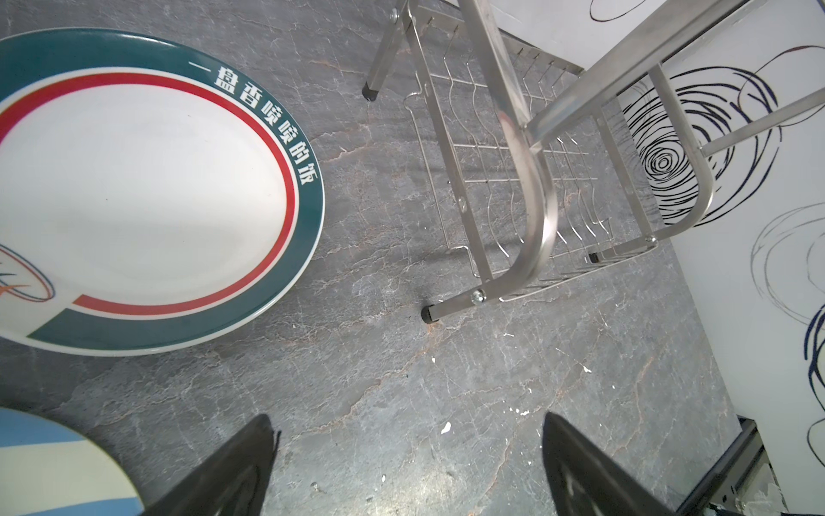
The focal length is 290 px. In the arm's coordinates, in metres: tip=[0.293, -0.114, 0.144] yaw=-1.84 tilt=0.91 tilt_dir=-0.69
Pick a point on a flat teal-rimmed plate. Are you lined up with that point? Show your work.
Flat teal-rimmed plate: pixel (156, 191)
Going straight down, the gripper lands at: (317, 398)
Offset right in the image ≈ -0.119 m
Offset up in the image ≈ 0.124 m
Image right, in the arm's axes = (cos(yaw), sin(yaw)) = (cos(-1.84), sin(-1.84)) = (-0.266, -0.964)
Image up, in the arm's axes = (-sin(yaw), cos(yaw)) = (0.964, -0.266)
Move = offset right * image right + offset up * image up = -0.119 * (-0.266, -0.964) + 0.124 * (0.964, -0.266) = (0.151, 0.082) m
Target = tip + move = (0.293, -0.114) + (0.151, 0.082) = (0.444, -0.032) m
Length of the move = sqrt(0.151^2 + 0.082^2) = 0.172 m
Lined up (within 0.02 m)? 0.172 >= 0.02, so no
